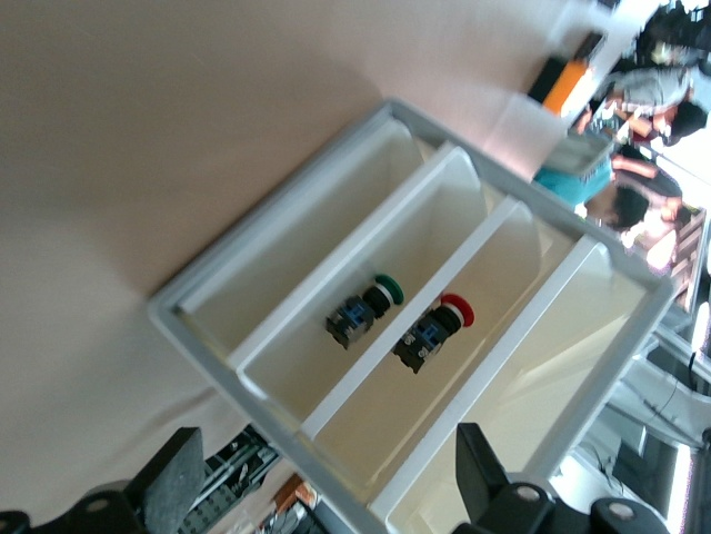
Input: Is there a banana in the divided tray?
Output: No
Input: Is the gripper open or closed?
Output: Open
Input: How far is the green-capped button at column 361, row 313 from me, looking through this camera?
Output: Looks like 41.0 centimeters.
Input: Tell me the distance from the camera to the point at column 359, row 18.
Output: It's 30.5 centimeters away.
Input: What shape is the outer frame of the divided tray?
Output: Rectangular
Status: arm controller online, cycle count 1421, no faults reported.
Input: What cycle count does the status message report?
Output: 1421 cycles
